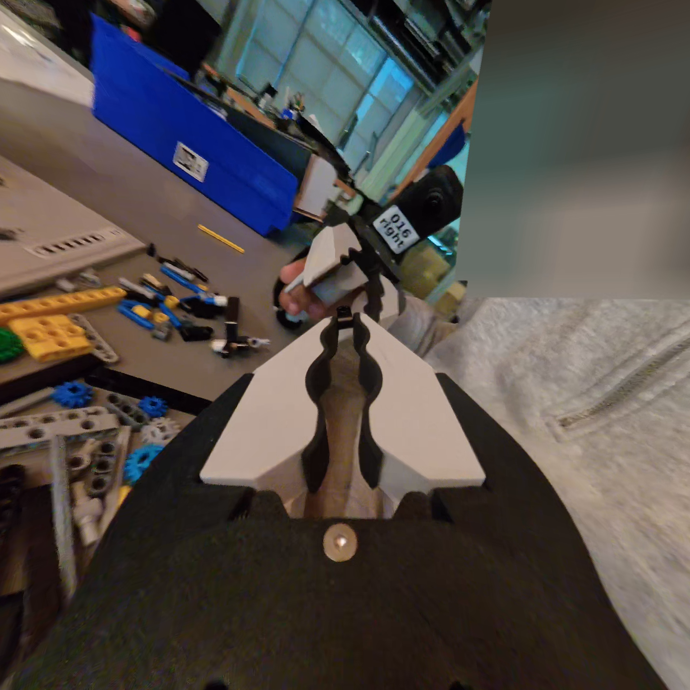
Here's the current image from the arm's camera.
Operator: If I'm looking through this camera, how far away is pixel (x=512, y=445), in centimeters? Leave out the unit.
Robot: 7.2
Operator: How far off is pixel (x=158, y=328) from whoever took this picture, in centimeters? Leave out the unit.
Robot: 19.6
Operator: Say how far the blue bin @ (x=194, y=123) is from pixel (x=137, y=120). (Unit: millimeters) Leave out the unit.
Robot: 79
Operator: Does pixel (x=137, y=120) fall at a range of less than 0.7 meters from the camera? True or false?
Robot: True.
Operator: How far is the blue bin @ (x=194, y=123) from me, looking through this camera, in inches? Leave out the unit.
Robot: 15.0
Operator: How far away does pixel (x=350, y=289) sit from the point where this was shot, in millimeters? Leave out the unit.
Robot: 255
